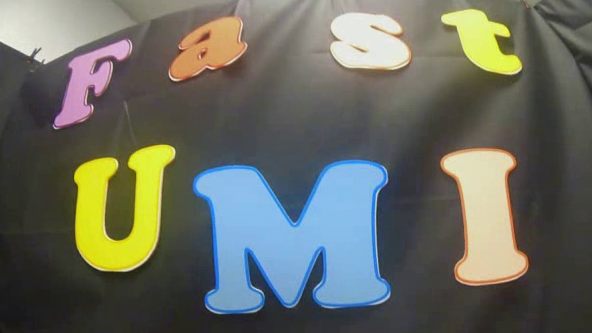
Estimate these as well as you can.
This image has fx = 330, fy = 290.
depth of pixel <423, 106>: 575mm
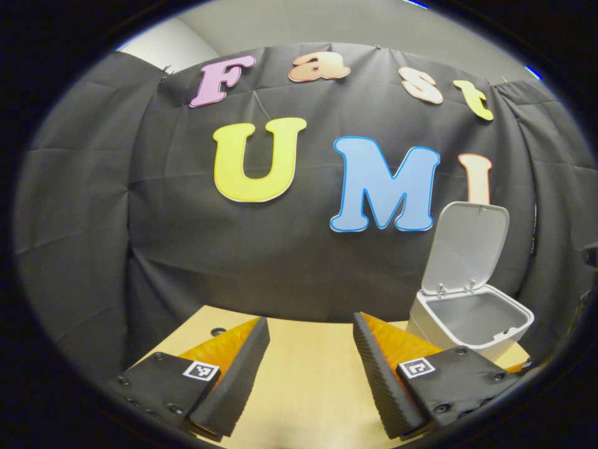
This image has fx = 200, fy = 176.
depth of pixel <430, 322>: 242mm
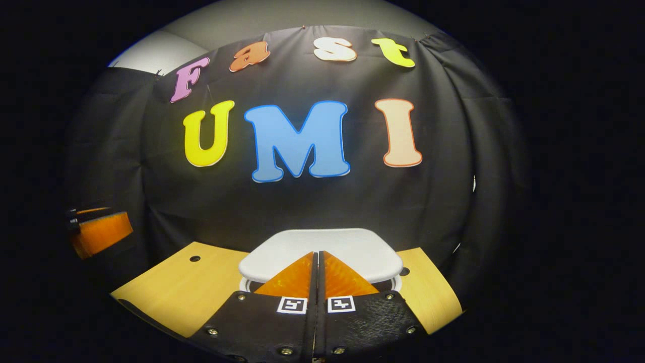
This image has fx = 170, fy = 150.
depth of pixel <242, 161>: 495mm
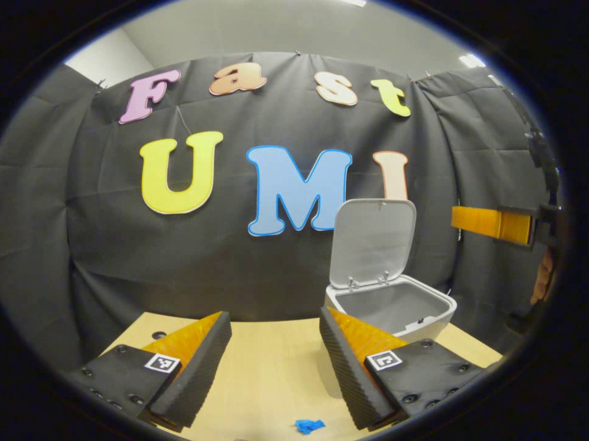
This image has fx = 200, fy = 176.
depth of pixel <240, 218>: 630mm
